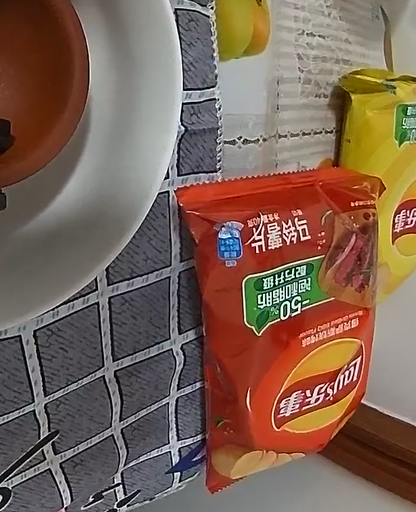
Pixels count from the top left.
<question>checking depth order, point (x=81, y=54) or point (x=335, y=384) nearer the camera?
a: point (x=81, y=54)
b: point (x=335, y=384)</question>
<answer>a</answer>
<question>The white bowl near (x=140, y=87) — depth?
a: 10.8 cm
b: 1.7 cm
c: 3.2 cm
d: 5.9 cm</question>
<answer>a</answer>
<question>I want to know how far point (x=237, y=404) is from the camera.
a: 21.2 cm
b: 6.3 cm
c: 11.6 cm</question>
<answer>a</answer>
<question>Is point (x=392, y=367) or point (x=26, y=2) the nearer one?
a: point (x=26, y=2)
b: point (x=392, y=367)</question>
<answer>a</answer>
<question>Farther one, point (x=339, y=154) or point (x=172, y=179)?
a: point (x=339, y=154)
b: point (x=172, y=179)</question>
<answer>a</answer>
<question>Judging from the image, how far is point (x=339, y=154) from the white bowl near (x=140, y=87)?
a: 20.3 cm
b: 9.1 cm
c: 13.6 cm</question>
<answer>a</answer>
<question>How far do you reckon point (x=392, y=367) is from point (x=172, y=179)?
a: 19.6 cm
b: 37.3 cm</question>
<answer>b</answer>
